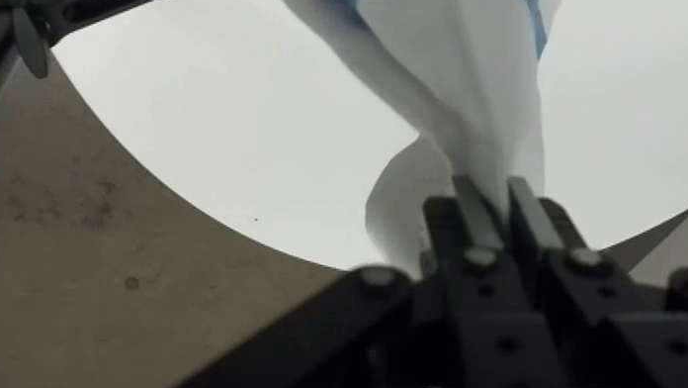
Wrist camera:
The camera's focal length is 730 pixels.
Q1. What's the camera-distance offset of the surface at (129, 160) beyond the surface at (277, 189)? Use a full sentence.
A1. The distance from the camera to the surface at (129, 160) exceeds that to the surface at (277, 189) by 760 mm.

Q2. Please tell me the depth of the surface at (204, 40) as seen from the camera. Use a full sentence.
A2. From the viewpoint of this photo, the surface at (204, 40) is 646 mm away.

Q3. Would you say the surface at (272, 362) or the surface at (20, 182) is farther from the camera? Use a full sentence.
A3. Comparing the surface at (20, 182) and the surface at (272, 362), the more distant object is the surface at (20, 182).

Q4. For this photo, is the surface at (143, 229) or the surface at (573, 198) closer to the camera? Use a full sentence.
A4. Between the surface at (143, 229) and the surface at (573, 198), the one that comes first in depth is the surface at (573, 198).

